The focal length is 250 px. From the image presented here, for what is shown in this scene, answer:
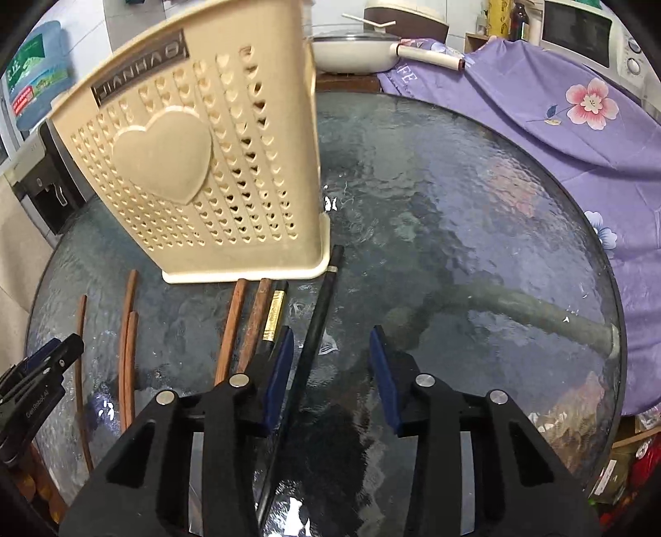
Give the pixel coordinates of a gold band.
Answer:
(275,314)

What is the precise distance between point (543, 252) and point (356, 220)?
170 mm

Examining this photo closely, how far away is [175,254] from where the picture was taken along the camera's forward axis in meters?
0.148

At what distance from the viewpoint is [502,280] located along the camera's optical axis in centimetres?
15.2

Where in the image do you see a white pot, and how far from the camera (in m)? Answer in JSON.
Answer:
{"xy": [355, 50], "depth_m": 0.466}

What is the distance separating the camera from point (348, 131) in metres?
0.306

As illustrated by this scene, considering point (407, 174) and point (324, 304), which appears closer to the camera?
point (324, 304)

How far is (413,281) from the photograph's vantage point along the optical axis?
159mm

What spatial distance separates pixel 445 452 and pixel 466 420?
22 millimetres

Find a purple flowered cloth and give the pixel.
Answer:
[537,108]

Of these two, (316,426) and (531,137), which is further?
(531,137)

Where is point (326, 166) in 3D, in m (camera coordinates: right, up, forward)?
(-0.003, 0.104, 0.250)

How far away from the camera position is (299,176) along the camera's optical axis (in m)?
0.105

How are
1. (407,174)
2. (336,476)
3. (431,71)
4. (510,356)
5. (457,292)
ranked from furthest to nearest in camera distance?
(431,71) > (407,174) > (457,292) > (510,356) > (336,476)

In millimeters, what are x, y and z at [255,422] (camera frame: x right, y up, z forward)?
(-22, -47, 63)

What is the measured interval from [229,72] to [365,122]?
1.007 feet

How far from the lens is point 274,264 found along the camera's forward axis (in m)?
0.158

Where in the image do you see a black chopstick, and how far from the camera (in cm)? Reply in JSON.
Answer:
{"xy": [314, 331], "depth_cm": 14.3}

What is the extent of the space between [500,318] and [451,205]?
0.363 ft

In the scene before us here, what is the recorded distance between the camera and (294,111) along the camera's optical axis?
0.080 meters

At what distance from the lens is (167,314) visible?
156mm
